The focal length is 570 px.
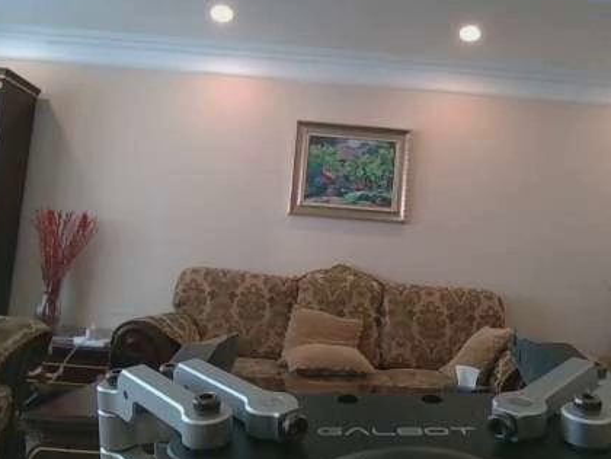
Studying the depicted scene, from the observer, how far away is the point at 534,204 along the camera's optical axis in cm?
378.4

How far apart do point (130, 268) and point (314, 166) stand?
1392mm

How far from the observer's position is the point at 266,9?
3.378 metres

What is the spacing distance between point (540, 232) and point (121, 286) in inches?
111.06

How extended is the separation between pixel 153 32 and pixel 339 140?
145.0cm

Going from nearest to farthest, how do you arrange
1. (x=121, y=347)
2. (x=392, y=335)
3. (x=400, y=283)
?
(x=121, y=347) → (x=392, y=335) → (x=400, y=283)

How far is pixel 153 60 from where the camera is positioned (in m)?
3.968

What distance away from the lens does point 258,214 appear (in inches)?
151.48

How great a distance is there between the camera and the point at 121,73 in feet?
13.035

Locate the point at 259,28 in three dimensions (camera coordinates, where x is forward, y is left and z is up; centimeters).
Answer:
(365.0, 29.2, 129.4)

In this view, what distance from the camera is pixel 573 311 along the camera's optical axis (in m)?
3.706

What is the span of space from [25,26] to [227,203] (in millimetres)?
1840

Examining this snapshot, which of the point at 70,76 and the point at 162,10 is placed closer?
the point at 162,10

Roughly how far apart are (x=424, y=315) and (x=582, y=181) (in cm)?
151.7

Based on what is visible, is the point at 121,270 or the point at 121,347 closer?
the point at 121,347

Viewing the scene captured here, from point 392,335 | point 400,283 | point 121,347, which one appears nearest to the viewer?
point 121,347

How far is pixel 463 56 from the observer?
374.6cm

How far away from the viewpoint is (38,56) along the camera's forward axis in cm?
399.7

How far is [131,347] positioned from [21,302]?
138.9 centimetres

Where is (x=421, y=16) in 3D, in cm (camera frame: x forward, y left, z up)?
(326.0, -67.8, 125.0)

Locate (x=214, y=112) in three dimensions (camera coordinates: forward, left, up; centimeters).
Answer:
(392.5, 61.7, 79.9)

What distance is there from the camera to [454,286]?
3.759 metres

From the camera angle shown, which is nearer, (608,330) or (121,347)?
(121,347)
